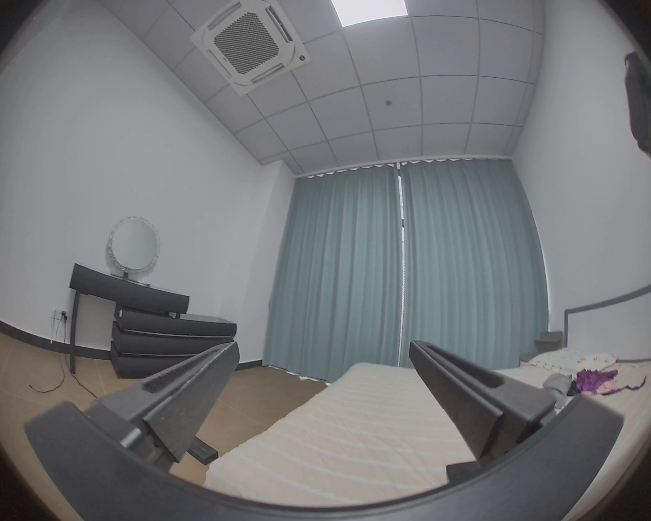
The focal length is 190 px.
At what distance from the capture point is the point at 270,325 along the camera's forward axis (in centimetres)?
230.3

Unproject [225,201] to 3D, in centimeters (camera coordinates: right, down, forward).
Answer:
(-128.7, -75.0, 216.0)

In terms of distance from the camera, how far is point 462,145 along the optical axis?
180.1cm

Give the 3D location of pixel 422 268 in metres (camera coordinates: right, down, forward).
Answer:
(1.029, 0.090, 1.838)

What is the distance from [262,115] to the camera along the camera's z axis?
6.019ft

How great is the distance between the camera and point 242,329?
1.977 metres

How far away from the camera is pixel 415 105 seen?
4.897 ft

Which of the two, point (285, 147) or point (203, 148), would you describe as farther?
point (285, 147)

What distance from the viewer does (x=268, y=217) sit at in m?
2.385

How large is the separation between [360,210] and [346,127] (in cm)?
106.2

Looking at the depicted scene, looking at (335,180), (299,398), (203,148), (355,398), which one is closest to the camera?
(355,398)

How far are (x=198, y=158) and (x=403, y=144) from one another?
8.244 ft

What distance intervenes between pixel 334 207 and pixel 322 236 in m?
0.457

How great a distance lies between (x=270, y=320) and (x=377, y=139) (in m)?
2.710

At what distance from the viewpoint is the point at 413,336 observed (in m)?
1.680

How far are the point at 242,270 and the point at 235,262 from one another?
0.179 meters

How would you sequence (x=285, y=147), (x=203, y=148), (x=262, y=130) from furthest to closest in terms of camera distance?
(x=285, y=147)
(x=262, y=130)
(x=203, y=148)

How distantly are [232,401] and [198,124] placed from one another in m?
2.860

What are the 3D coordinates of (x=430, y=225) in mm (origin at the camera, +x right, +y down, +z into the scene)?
(1192, -397, 1934)

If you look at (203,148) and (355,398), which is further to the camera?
(203,148)

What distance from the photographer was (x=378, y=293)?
194.2cm

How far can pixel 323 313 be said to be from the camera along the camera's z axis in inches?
82.79

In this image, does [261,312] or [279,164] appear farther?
[279,164]
